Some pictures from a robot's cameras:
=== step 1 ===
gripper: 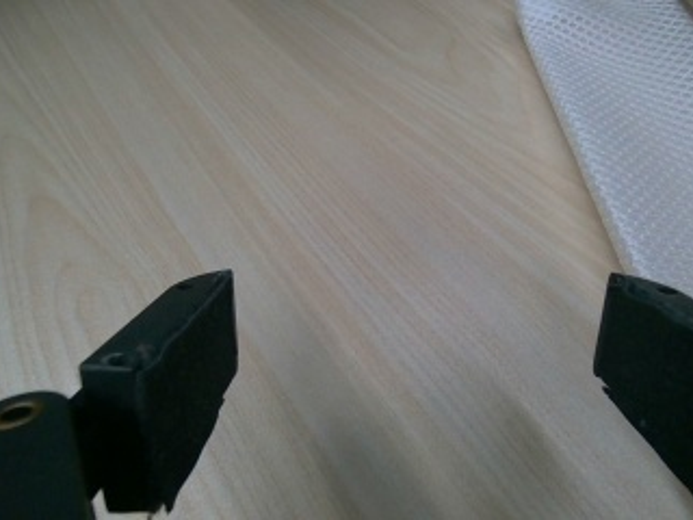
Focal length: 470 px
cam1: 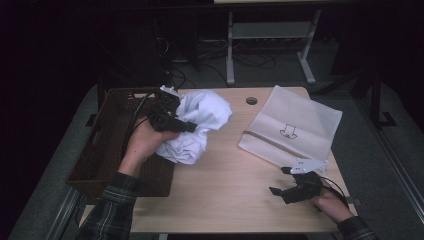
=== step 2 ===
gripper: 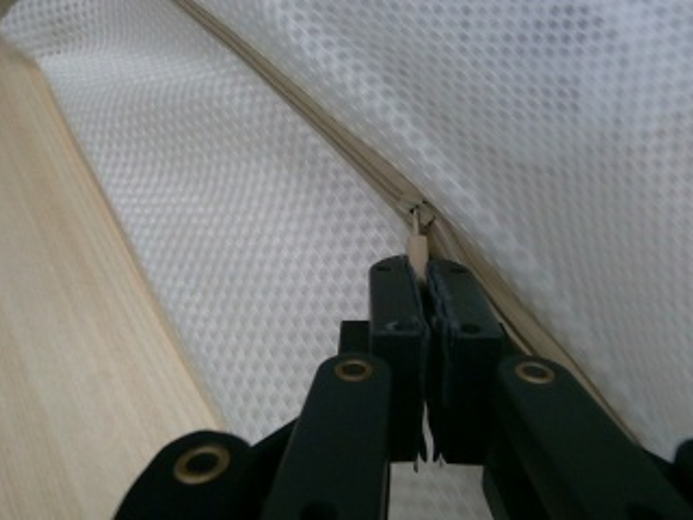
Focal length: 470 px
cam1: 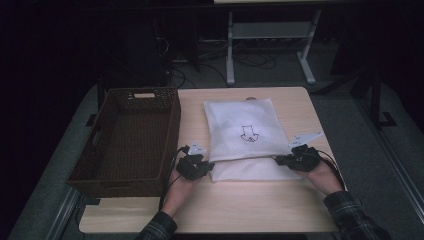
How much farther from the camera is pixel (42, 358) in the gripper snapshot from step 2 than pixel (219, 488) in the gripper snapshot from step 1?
0.028 meters
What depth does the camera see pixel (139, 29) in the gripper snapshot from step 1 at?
0.234 meters
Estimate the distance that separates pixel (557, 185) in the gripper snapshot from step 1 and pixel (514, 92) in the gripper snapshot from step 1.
0.050 meters
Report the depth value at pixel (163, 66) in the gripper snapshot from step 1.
0.216 meters
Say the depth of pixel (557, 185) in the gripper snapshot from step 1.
0.160 meters
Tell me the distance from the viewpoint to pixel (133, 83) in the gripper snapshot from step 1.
0.211 meters
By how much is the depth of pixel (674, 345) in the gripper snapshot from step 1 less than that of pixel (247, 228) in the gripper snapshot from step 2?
0.074 meters
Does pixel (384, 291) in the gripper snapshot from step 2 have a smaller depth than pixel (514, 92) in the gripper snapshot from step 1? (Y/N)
Y
